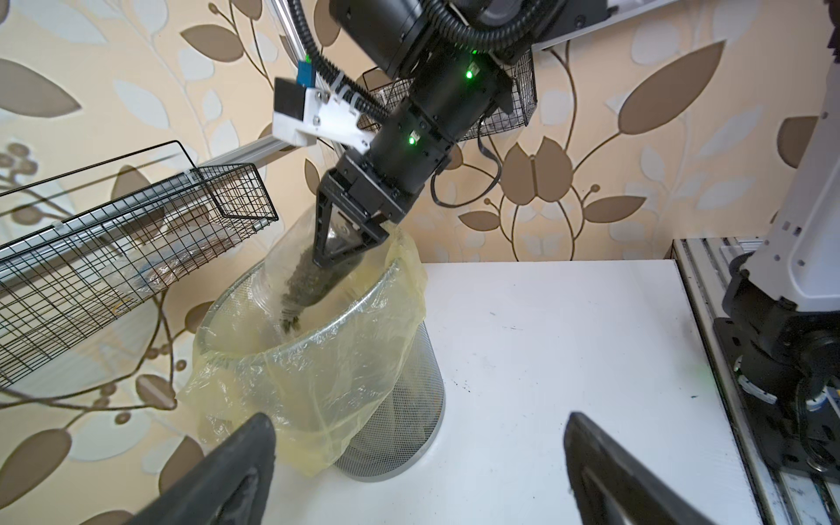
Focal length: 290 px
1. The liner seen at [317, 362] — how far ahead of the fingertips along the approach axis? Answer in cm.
About 13.2 cm.
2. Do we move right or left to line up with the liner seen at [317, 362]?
The liner seen at [317, 362]? left.
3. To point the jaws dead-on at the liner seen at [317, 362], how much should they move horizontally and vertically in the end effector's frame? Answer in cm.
Go 9.0 cm left and 10.4 cm down.
